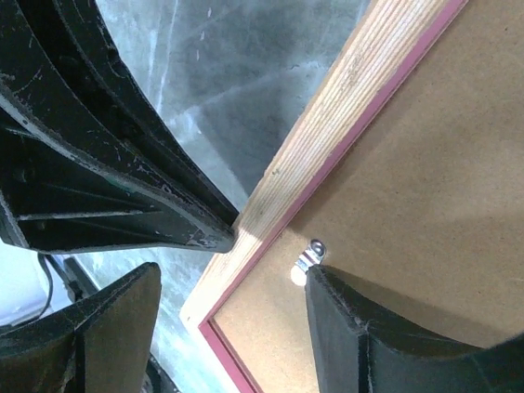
Find the left/right offset of the brown board at x=469, y=211 relative to the tips of the gripper. (in centimeters)
Answer:
Right by 6.3cm
